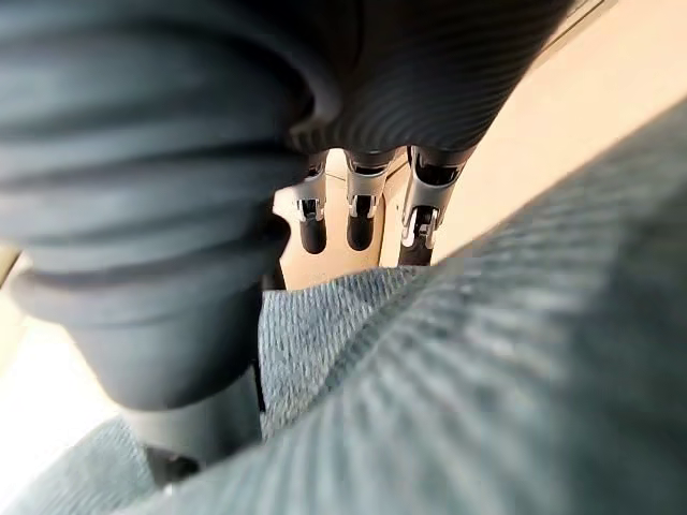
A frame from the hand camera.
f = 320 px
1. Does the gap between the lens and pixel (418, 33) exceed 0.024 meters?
Yep
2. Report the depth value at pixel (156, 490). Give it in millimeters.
67 millimeters
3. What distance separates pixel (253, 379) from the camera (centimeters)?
6.9 centimeters
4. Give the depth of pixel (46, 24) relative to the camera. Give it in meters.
0.029 meters
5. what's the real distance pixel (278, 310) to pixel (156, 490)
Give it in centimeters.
6.0 centimeters
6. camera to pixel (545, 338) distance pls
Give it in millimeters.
45 millimeters
